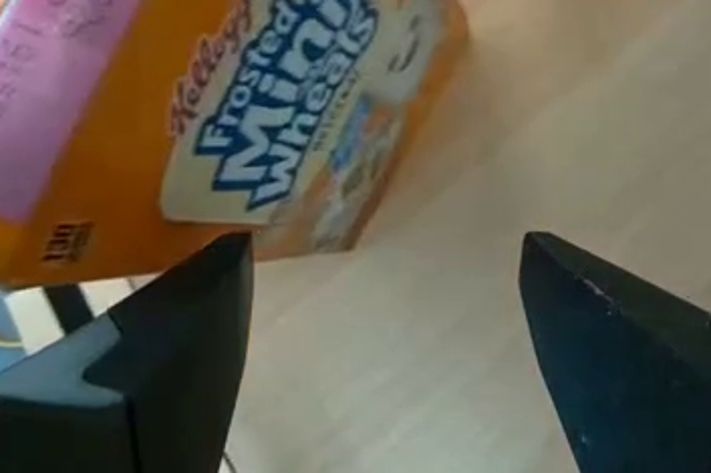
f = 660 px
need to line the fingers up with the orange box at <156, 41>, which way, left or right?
Should be left.
